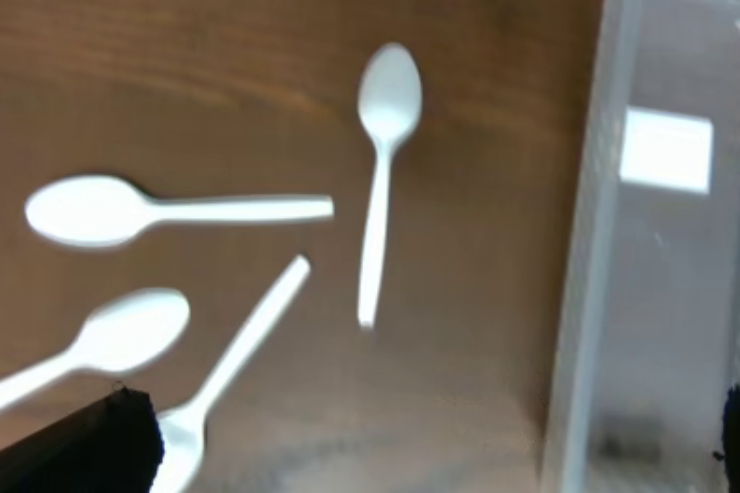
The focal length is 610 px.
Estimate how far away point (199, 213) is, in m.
0.36
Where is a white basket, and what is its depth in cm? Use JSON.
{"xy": [718, 238], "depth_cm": 36.9}
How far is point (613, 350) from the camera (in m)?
0.36
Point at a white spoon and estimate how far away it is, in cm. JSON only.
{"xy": [90, 211], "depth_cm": 35.0}
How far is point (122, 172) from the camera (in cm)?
35.7
